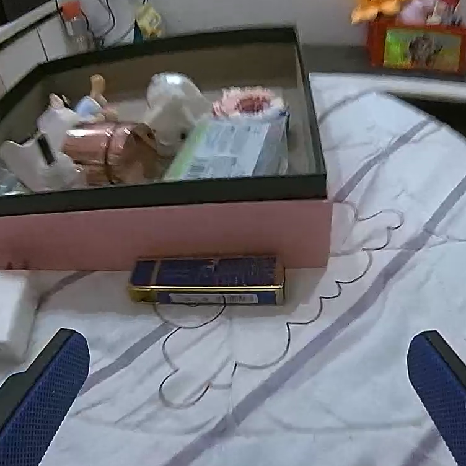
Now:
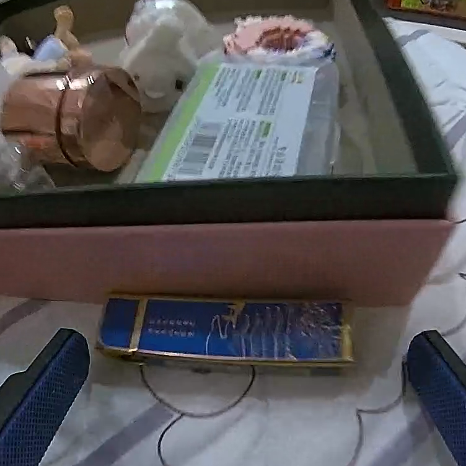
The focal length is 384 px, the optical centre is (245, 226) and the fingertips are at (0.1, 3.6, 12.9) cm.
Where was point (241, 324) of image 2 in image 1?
[217, 269]
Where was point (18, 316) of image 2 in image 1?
[68, 282]
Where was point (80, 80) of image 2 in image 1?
[119, 132]
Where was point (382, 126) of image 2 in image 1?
[308, 157]
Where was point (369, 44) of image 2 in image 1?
[306, 106]
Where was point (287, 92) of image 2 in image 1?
[250, 139]
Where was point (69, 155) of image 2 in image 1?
[111, 178]
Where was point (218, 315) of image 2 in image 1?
[204, 266]
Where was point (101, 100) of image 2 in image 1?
[128, 147]
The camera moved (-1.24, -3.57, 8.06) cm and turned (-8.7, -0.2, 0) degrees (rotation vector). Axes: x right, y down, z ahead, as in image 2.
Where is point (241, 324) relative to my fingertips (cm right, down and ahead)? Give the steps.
In image 1: (217, 269)
Lens distortion: small
Without the rotation = (217, 269) rotated by (8.7, 0.2, 0) degrees = (218, 211)
Shift in y = 211 - 324 = -113 px
Pixels from centre = 211 - 226 = -15 px
Depth = (focal length * move down - pixels from centre * move ahead) / shift = (384 * (-3.57) - (-15) * 8.06) / (-113) = (-1370.88 - (-120.9)) / (-113) = -1249.98 / (-113) = 11.1 cm
Right of the camera = (x - centre x) * depth / focal length = (241 - 245) * 11.1 / 384 = -0.1 cm
Down from the camera = (y - centre y) * depth / focal length = (324 - 226) * 11.1 / 384 = 2.8 cm
Offset = (right, down, depth) - fingertips = (-0.1, 2.8, 11.1) - (0.1, 3.6, 12.9) = (-0.2, -0.8, -1.8) cm
Between the fingers? maybe
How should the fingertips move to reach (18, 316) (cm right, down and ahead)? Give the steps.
In image 1: (68, 282)
Lens distortion: too large to triangulate
Depth ≈ 13.0 cm
Right of the camera ≈ -9.0 cm
Down from the camera ≈ 3.6 cm
Offset = (right, down, depth) - fingertips = (-9.0, 3.6, 13.0) - (0.1, 3.6, 12.9) = (-9.1, 0.0, 0.1) cm
Between the fingers? no
